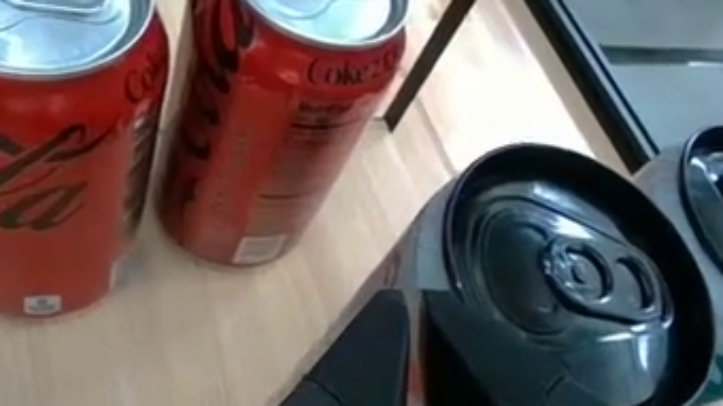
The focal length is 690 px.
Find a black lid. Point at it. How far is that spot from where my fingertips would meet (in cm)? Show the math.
Where the fingertips would meet: at (427, 325), depth ≈ 10.9 cm
Black lid: at (568, 256), depth ≈ 12.4 cm
Ahead = object depth - fingertip depth = 12.4 - 10.9 = 1.5 cm
Right of the fingertips ≈ 2.7 cm
Down from the fingertips ≈ -1.0 cm
Total distance = √(ahead² + right² + down²) = √(1.5² + 2.7² + (-1.0)²) = 3.2 cm
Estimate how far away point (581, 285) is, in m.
0.12
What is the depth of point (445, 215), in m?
0.12
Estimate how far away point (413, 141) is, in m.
0.41
